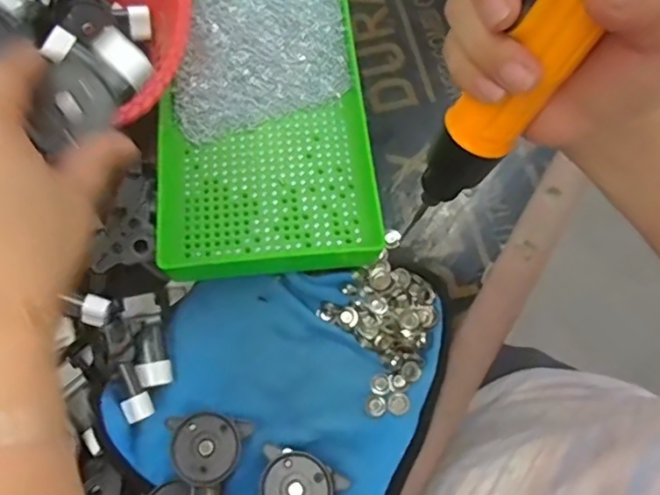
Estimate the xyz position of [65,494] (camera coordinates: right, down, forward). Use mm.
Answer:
(-90, 84, 197)

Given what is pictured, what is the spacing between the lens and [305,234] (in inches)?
16.09

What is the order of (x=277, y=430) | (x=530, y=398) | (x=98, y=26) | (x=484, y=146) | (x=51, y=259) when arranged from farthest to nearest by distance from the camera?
(x=530, y=398) → (x=98, y=26) → (x=277, y=430) → (x=484, y=146) → (x=51, y=259)

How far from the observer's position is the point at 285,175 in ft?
1.40

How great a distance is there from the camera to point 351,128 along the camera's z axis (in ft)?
1.45

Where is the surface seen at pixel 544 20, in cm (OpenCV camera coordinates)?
(7.6, -8.0, 21.2)

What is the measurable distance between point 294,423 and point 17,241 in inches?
9.45

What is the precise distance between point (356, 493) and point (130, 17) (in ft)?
1.22

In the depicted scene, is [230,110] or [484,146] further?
[230,110]

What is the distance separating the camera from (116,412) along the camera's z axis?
1.248ft

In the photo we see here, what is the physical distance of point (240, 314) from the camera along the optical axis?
411 mm

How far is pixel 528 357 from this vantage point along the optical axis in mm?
585

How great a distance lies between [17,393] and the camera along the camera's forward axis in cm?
18.2

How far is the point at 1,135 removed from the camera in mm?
199

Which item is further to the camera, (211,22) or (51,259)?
(211,22)

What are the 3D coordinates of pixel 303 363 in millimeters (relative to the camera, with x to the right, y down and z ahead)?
(-18, 78, 400)

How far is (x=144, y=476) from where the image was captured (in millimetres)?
375

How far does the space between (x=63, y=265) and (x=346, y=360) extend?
0.23 metres

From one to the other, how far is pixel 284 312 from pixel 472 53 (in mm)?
231

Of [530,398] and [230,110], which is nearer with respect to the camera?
[230,110]

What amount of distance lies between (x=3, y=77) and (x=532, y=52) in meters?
0.20

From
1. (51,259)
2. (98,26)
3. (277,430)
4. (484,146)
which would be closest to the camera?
(51,259)

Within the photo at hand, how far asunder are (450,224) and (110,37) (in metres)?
0.26
